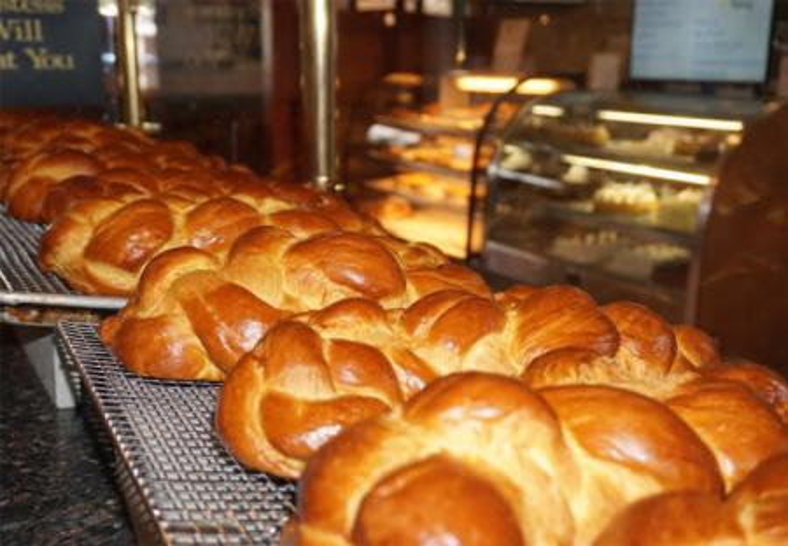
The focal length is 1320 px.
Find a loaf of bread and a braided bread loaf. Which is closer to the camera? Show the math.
Loaf of bread: pixel (263, 287), depth ≈ 97.0 cm
Braided bread loaf: pixel (389, 350), depth ≈ 84.2 cm
Comparison: 84.2 < 97.0
Answer: braided bread loaf
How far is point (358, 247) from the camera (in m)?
0.973
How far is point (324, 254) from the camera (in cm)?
97.0
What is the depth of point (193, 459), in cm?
85.8
